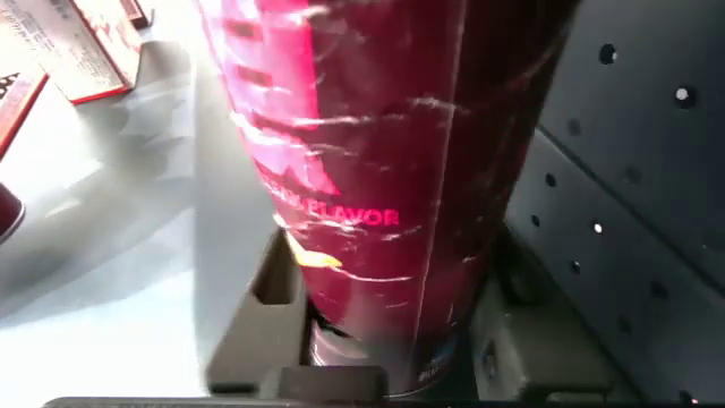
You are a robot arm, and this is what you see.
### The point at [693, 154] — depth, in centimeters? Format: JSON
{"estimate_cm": 8.6}

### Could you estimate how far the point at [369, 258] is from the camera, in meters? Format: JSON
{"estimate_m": 0.067}

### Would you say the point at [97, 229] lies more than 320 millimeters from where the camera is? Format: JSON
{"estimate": false}

